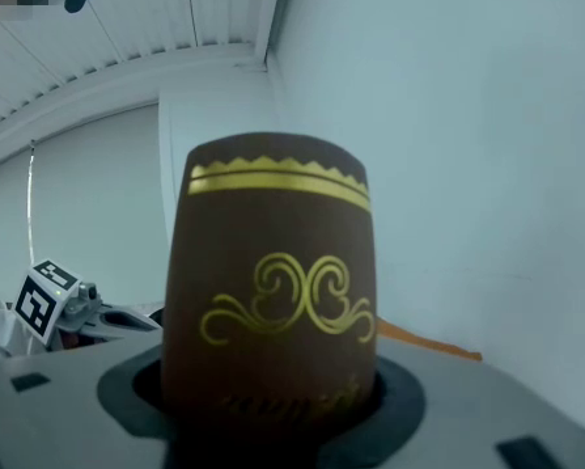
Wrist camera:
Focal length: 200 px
Question: What distance separates the point at [155, 216] from the camera, in millimeters? A rough figure will do.
Answer: 1248

Question: What distance separates the point at [384, 244] from the camera, in millimeters? A rough figure will do.
Answer: 753

Question: What distance separates the point at [135, 81] from the camera, in millimeters? A rough figure will do.
Answer: 1076

Question: What distance separates the point at [255, 260] from the camera, in millimeters? A rough figure will do.
Answer: 60

